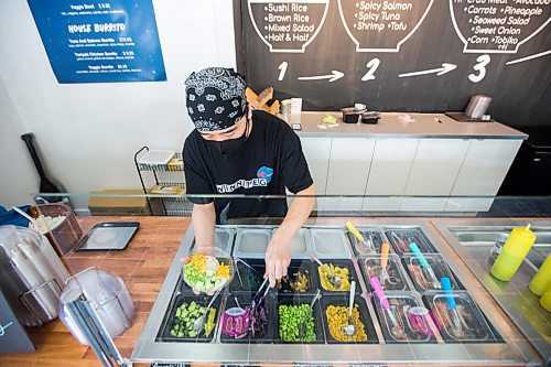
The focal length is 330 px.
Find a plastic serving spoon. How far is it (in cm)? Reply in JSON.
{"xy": [387, 308], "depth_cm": 104.8}
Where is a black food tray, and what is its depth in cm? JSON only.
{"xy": [172, 314], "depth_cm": 101.8}
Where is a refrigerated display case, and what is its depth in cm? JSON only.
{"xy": [382, 327], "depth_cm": 98.5}
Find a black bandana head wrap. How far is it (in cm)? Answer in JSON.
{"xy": [215, 98], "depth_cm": 102.9}
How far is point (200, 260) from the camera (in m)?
1.120
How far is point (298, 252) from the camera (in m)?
1.228
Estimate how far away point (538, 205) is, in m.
1.227
